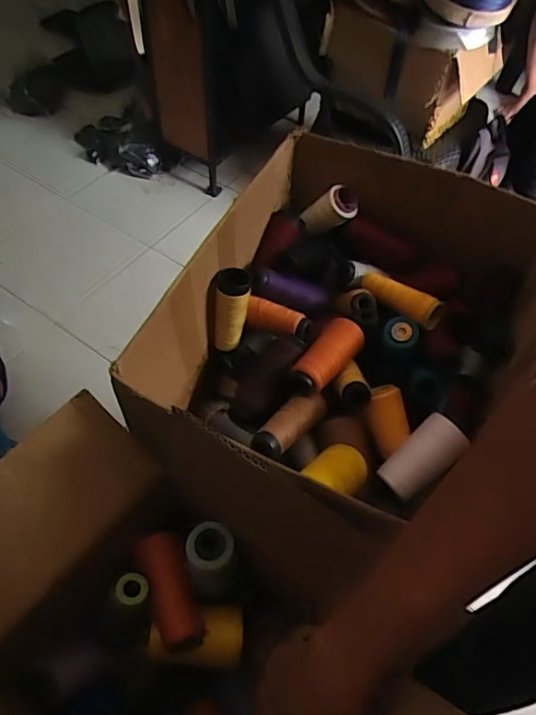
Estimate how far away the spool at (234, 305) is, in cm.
63.8
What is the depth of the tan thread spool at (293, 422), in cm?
58.4
